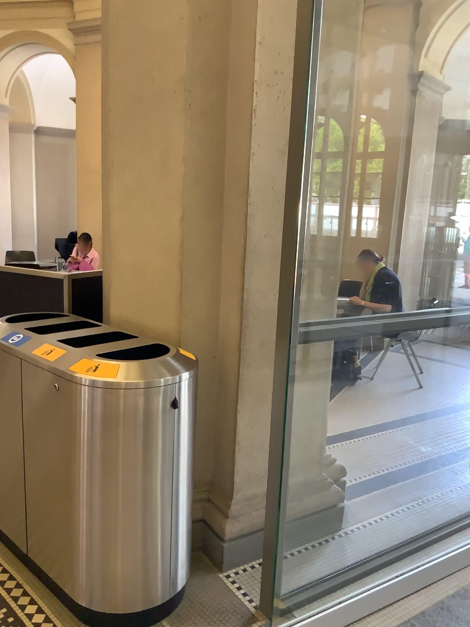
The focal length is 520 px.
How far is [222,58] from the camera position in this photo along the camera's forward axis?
2.16 m

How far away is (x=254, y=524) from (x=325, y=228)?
1380 millimetres

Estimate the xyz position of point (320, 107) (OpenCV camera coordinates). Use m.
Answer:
(0.37, -0.88, 2.26)

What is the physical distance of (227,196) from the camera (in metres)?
2.23

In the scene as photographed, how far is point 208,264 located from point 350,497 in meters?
1.63

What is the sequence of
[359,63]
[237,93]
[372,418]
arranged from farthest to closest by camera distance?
[372,418] → [359,63] → [237,93]

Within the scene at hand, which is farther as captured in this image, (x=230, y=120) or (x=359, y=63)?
(x=359, y=63)

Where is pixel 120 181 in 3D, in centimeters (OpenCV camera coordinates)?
(-55, -62, 247)

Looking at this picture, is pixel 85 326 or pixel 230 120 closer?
pixel 230 120

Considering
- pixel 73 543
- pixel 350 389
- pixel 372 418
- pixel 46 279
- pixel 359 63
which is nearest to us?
pixel 73 543

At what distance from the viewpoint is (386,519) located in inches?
109

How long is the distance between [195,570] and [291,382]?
3.37 ft

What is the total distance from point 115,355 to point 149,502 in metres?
0.55

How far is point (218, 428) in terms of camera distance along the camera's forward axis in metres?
2.43

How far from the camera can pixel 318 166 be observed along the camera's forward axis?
2.31m

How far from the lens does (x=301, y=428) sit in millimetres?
2504

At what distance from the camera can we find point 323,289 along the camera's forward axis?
2443 mm

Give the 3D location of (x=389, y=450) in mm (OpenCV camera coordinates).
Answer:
(1053, 955, 3590)

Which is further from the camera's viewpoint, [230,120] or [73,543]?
[230,120]

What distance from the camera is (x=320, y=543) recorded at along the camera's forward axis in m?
2.54

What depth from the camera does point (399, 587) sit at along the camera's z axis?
2168 mm

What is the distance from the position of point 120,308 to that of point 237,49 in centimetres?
129

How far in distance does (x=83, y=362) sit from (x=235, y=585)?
1164mm
